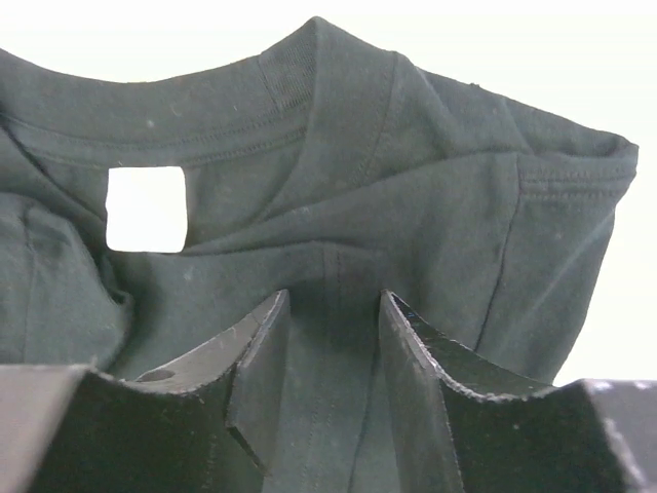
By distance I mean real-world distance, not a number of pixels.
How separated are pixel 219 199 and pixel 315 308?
56 mm

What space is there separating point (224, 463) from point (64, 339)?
0.403ft

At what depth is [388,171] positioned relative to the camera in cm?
14.8

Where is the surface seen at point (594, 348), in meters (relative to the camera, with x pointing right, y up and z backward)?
(0.104, -0.039, -0.162)

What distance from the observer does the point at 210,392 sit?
6.7 centimetres

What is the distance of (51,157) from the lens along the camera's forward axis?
152 mm

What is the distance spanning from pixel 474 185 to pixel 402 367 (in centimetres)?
7.6

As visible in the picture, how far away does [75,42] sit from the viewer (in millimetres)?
147

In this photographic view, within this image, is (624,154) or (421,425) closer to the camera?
(421,425)

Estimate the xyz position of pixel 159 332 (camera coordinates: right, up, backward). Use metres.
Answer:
(-0.072, -0.032, -0.164)

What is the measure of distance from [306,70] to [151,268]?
0.095 m

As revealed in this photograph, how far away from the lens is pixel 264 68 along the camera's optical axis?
142 millimetres

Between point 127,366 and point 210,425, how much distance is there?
12.5cm

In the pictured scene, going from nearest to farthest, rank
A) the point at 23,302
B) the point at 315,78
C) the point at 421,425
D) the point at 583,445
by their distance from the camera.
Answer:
the point at 583,445
the point at 421,425
the point at 315,78
the point at 23,302

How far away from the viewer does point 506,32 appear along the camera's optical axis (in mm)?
139

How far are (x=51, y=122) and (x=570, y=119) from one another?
0.190 m

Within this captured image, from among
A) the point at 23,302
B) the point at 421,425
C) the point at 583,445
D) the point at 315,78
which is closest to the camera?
the point at 583,445

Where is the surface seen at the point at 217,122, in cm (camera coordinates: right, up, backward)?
(-4.3, 4.7, -14.6)

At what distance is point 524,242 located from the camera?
0.150 m

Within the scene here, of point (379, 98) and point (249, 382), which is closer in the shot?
point (249, 382)

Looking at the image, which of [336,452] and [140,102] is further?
[336,452]

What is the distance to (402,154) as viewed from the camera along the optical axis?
0.481 feet

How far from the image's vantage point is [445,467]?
6.9cm
